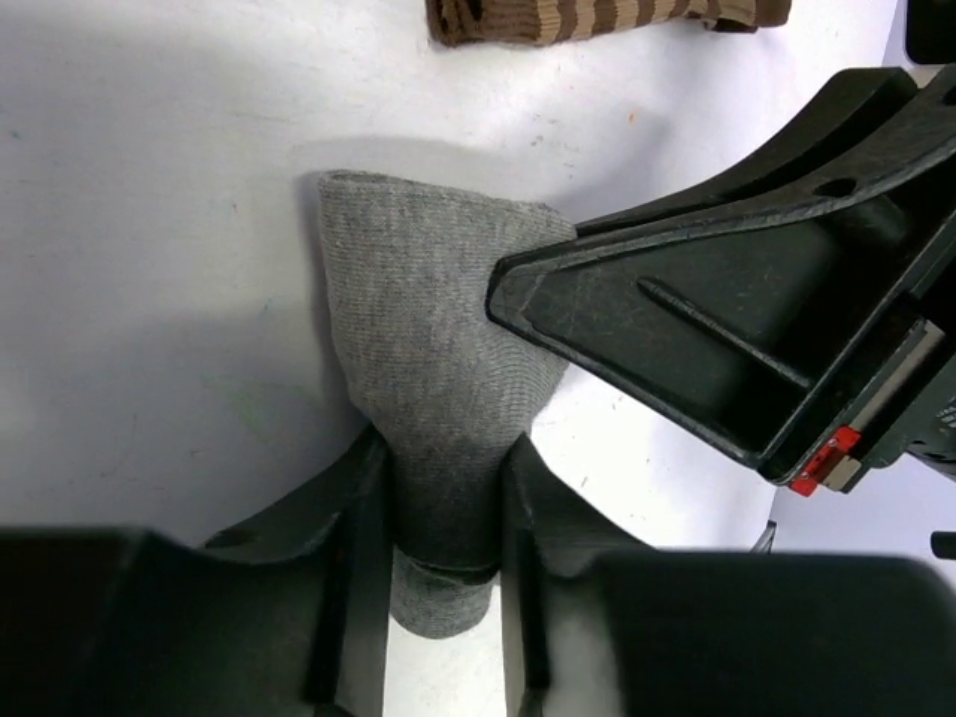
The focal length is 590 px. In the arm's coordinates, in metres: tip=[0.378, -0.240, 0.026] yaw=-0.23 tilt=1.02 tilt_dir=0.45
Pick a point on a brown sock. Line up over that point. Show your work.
Brown sock: pixel (456, 21)
Spot straight below the gripper: (405, 414)
Gap right in the picture ≈ 0.008 m
Gap up in the picture ≈ 0.094 m
Picture right, in the arm's axes = (cos(yaw), sin(yaw)) = (cos(-0.23), sin(-0.23)) = (0.974, -0.228)
Picture up, in the arm's axes = (-sin(yaw), cos(yaw)) = (0.228, 0.974)
Move = gap right × picture right + gap up × picture up = 0.008 × (0.974, -0.228) + 0.094 × (0.228, 0.974) = (0.029, 0.090) m
Target = tip + move = (0.378, -0.240) + (0.029, 0.090) = (0.407, -0.150) m
Distance to move = √(0.029² + 0.090²) = 0.095 m
Lined up before moving (within 0.02 m)? 0.095 ≥ 0.02, so no
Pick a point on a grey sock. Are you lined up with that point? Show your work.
Grey sock: pixel (450, 387)
Spot straight below the gripper: (405, 414)
Gap right in the picture ≈ -0.015 m, ignoring height (the point only appears right of the landing spot because of the viewpoint)
Gap up in the picture ≈ 0.019 m
Picture right, in the arm's axes = (cos(yaw), sin(yaw)) = (cos(-0.23), sin(-0.23)) = (0.974, -0.228)
Picture up, in the arm's axes = (-sin(yaw), cos(yaw)) = (0.228, 0.974)
Move = gap right × picture right + gap up × picture up = -0.015 × (0.974, -0.228) + 0.019 × (0.228, 0.974) = (-0.010, 0.022) m
Target = tip + move = (0.378, -0.240) + (-0.010, 0.022) = (0.368, -0.218) m
Distance to move = √((-0.010)² + 0.022²) = 0.024 m
Lined up (within 0.02 m)? 0.024 ≥ 0.02, so no
